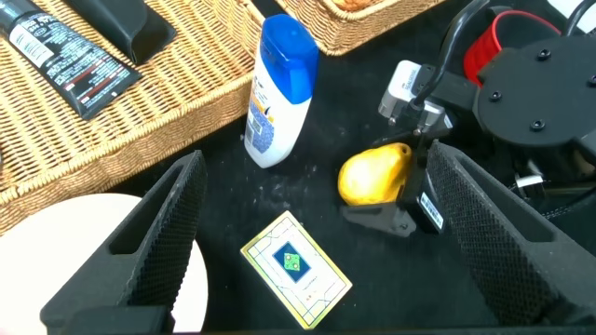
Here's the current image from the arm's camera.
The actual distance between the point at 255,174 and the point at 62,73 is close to 8.6 in.
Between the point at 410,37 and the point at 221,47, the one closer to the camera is the point at 221,47.
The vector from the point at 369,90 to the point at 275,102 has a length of 9.0 in.
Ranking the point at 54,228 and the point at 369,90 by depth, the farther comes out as the point at 369,90.
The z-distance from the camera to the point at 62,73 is 11.7 in.
